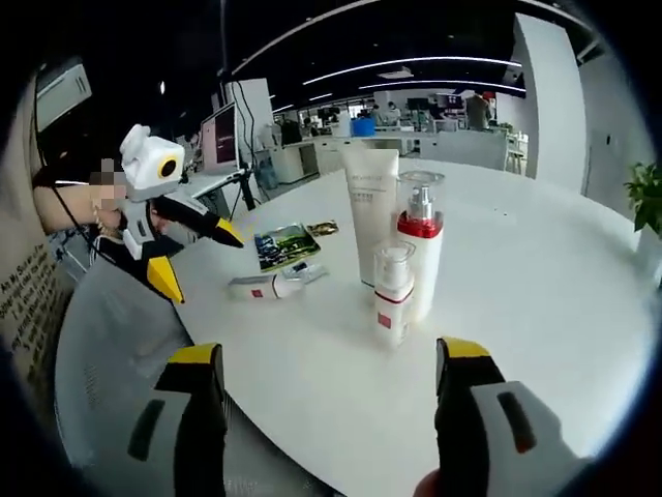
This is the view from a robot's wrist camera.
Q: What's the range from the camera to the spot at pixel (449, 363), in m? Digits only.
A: 0.075
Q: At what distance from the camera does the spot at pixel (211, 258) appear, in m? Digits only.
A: 0.451
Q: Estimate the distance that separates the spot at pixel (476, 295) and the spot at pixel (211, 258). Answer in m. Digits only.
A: 0.517
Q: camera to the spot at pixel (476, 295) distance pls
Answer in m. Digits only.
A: 0.241
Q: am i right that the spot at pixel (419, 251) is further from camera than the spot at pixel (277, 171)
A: no
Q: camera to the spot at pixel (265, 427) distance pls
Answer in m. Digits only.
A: 0.148
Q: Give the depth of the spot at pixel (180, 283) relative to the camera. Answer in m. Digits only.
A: 0.383
